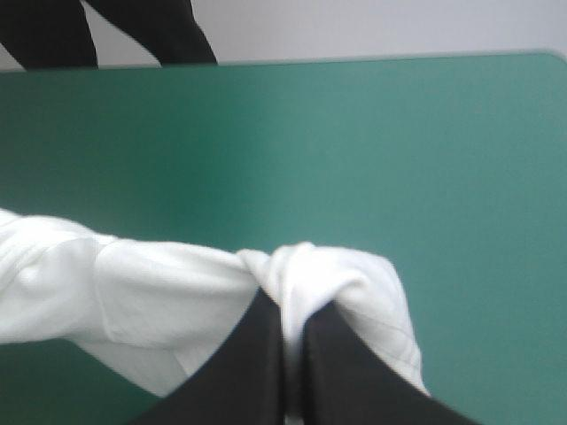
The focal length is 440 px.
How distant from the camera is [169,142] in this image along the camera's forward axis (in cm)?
62.3

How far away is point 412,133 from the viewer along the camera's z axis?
1.933ft

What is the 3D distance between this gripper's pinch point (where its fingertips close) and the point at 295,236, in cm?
41.5

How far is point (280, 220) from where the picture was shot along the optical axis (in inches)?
21.60

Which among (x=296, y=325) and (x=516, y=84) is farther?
(x=516, y=84)

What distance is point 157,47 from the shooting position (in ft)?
3.593

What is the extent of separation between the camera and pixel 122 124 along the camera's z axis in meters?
0.649

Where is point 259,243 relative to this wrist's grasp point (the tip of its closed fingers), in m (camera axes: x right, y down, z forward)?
(-0.030, 0.031, 0.415)

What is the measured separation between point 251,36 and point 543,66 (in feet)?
4.655

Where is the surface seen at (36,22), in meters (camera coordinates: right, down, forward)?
(-0.509, -0.352, 0.915)

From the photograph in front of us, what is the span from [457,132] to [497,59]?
142mm

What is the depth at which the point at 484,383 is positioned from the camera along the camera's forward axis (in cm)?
43.8

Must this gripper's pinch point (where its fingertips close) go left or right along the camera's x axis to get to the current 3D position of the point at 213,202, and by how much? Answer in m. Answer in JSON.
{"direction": "left", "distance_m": 0.092}

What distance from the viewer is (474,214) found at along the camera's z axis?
526 millimetres

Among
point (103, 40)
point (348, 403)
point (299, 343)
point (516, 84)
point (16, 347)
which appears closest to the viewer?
point (348, 403)

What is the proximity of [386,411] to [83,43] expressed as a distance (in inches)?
44.76

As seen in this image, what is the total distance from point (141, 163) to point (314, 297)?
552 millimetres

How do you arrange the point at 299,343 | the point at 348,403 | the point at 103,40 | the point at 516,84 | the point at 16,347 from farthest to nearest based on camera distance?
the point at 103,40, the point at 516,84, the point at 16,347, the point at 299,343, the point at 348,403

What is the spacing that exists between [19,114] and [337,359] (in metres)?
0.745

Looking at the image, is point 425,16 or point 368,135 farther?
point 425,16

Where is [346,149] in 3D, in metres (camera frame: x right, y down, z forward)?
(0.086, -0.058, 0.588)

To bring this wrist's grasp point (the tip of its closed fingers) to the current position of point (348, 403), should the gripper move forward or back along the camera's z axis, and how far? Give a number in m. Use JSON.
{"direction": "back", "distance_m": 0.059}

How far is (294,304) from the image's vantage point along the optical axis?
10.0 cm

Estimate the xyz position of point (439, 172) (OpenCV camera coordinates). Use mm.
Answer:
(199, -25, 557)

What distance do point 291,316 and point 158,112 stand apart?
1.985ft

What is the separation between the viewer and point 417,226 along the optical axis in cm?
52.6

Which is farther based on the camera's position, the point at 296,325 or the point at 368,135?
the point at 368,135
